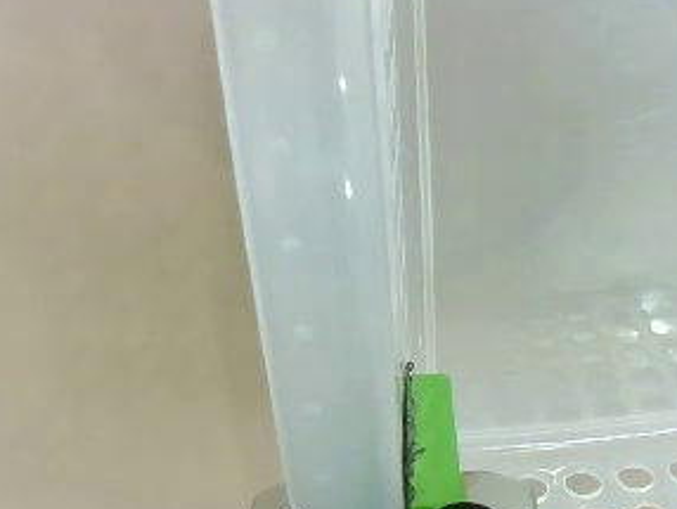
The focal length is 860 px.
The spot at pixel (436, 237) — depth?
About 19.7 cm
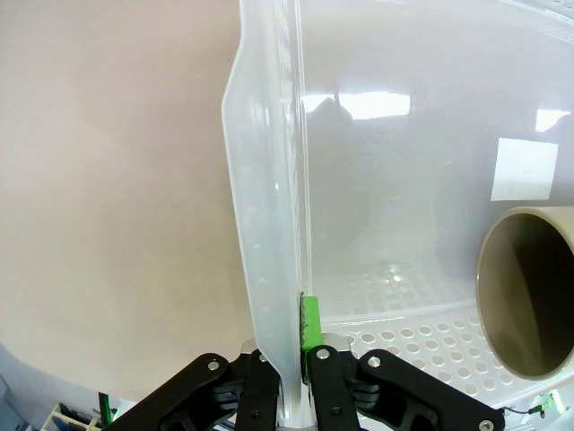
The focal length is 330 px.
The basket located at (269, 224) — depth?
About 7.9 cm
